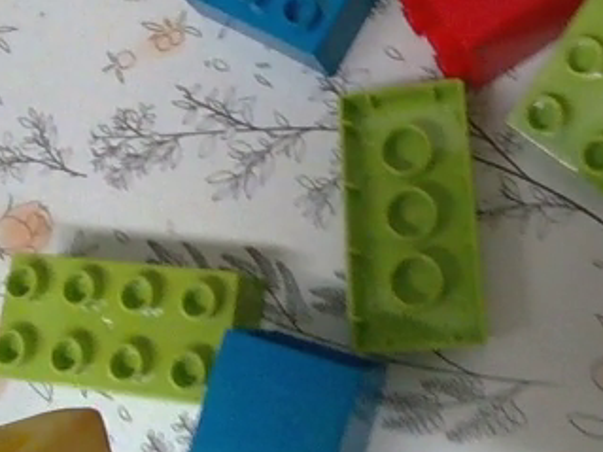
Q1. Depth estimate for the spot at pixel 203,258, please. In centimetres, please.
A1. 20.3 cm.

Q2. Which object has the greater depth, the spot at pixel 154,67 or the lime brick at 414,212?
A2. The spot at pixel 154,67.

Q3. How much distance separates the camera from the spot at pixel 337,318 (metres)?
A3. 0.190 m.

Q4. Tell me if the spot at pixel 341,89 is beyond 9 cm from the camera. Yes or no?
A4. Yes.

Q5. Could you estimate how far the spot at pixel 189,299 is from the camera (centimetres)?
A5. 18.0 cm.

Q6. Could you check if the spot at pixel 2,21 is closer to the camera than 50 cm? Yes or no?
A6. Yes.

